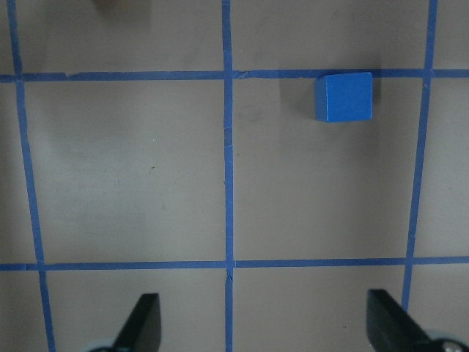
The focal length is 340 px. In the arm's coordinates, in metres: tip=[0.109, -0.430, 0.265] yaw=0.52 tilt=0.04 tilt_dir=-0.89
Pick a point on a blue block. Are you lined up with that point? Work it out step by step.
Blue block: pixel (344, 95)
Spot straight below the gripper: (245, 193)
Error right in the picture ~ 0.107 m
Error up in the picture ~ 0.114 m
Picture right, in the arm's axes = (cos(yaw), sin(yaw)) = (cos(0.52), sin(0.52)) = (0.868, 0.497)
Picture up, in the arm's axes = (-sin(yaw), cos(yaw)) = (-0.497, 0.868)
Move = error right * picture right + error up * picture up = 0.107 * (0.868, 0.497) + 0.114 * (-0.497, 0.868) = (0.036, 0.152) m
New position = tip + move = (0.109, -0.430) + (0.036, 0.152) = (0.145, -0.278) m
Distance to move = sqrt(0.036**2 + 0.152**2) = 0.156 m
Lined up (within 0.02 m)? 0.156 >= 0.02, so no
